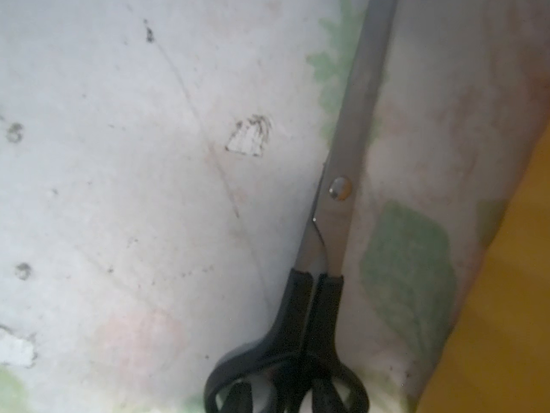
- farther from lens, the spot at [164, 6] or the spot at [398, 375]: The spot at [398, 375]
- distance from camera to the spot at [281, 280]: 8.8 centimeters
- the spot at [178, 364] to the spot at [281, 280] dist: 4.2 centimeters
- the spot at [122, 412] camera distance: 9.1 centimeters
- the spot at [445, 83] depth (from camera): 8.3 centimeters
- distance camera to the spot at [178, 364]: 9.0 centimeters
